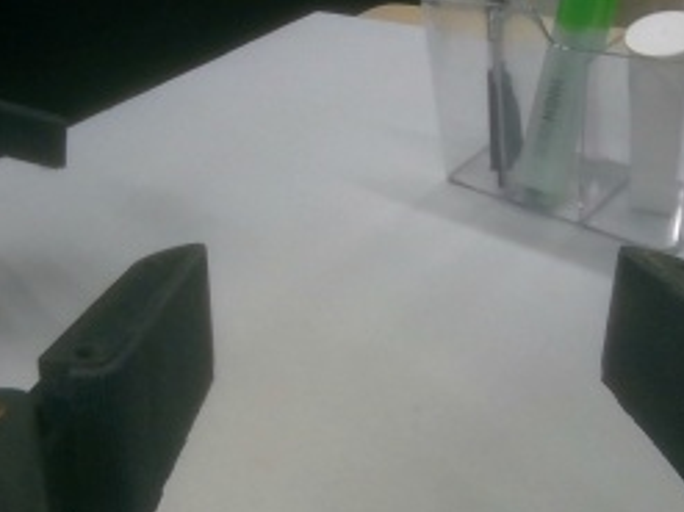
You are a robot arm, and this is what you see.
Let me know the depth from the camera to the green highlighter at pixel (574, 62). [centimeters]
Roughly 23cm
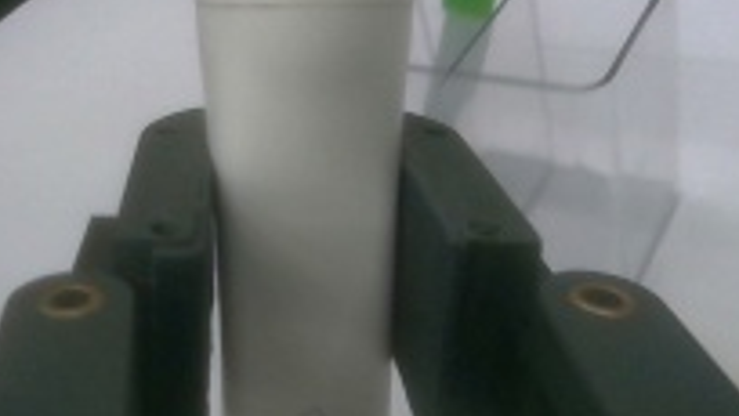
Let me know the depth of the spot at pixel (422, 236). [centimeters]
Roughly 8cm
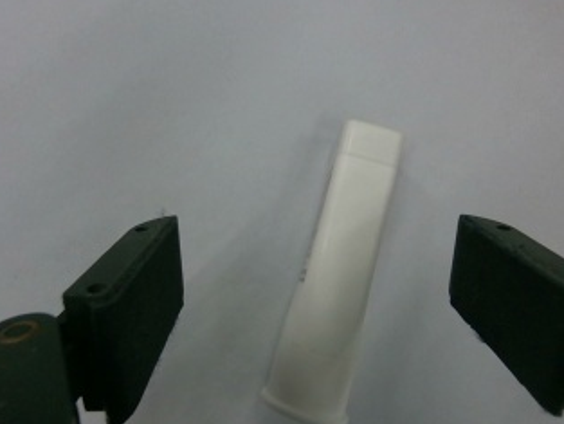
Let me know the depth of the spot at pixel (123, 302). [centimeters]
Roughly 7cm
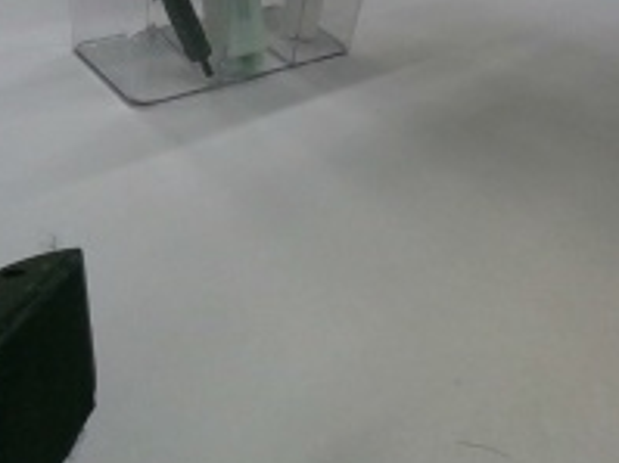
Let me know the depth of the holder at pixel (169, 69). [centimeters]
Roughly 27cm
